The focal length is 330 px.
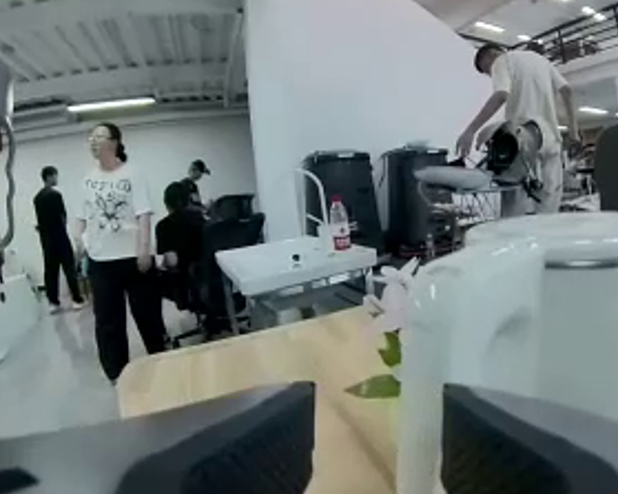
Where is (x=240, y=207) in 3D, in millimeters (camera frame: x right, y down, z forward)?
(-443, -252, 2154)

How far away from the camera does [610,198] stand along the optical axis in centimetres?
58.6

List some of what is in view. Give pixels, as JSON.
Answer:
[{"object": "kettle", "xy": [574, 328]}]

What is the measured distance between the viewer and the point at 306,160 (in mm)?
2825

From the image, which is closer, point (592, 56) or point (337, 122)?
point (337, 122)

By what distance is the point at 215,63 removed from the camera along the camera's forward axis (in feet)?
13.338

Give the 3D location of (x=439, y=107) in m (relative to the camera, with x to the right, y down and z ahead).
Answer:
(1.489, -1.628, 3.482)

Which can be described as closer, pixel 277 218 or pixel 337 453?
pixel 337 453

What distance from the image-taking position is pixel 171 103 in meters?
4.680

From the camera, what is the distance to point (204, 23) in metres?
2.999

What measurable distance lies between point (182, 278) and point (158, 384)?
2.134 m

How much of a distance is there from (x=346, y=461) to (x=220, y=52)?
440.5 centimetres

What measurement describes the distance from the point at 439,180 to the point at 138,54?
12.203 feet

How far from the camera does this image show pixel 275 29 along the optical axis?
7.394 feet

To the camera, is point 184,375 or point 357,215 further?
point 357,215

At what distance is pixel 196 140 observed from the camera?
4.836 meters

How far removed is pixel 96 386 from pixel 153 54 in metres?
3.499

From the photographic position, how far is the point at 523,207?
164.3 cm
